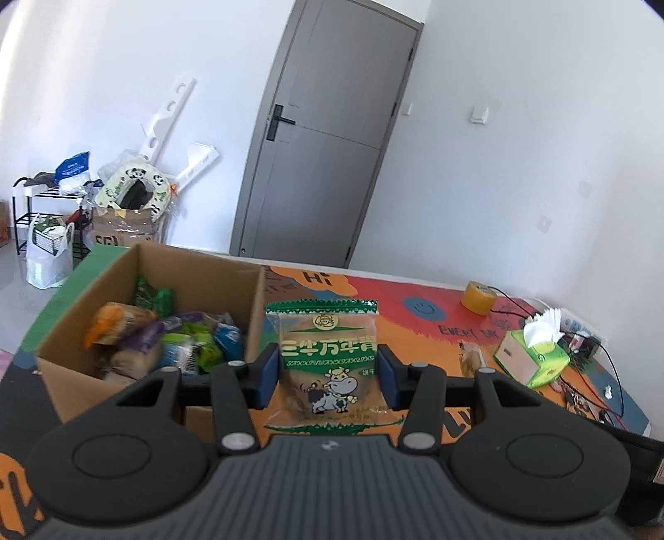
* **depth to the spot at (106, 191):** 122 centimeters
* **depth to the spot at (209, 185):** 170 centimeters
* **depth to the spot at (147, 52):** 119 centimeters
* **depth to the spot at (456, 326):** 56 centimeters
